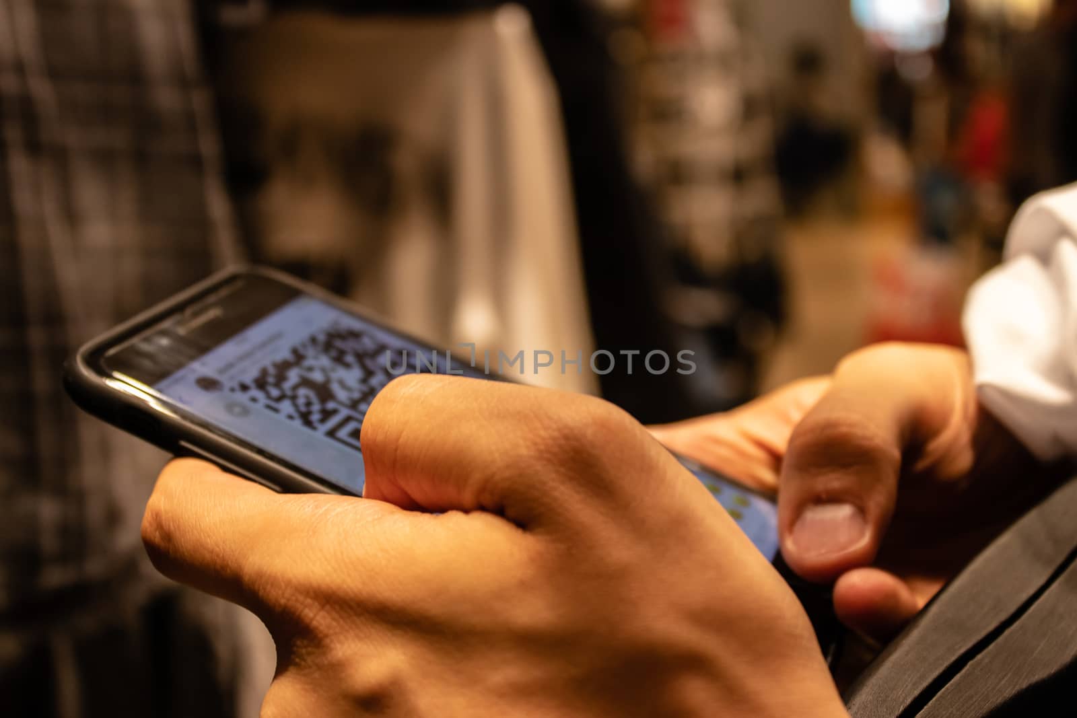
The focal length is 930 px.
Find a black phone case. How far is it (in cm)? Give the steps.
Position in the image: (263, 465)
Edges: (75, 357), (828, 605)
Size in the image = √((828 - 75)² + (605 - 357)²) = 793 px
True size ≈ 13.5 cm
Distance from the camera = focal length · true size / size in the image = 930 · 13.5 / 793 = 15.8 cm
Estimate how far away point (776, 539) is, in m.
0.18
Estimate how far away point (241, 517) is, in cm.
13.3
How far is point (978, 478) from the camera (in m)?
0.21
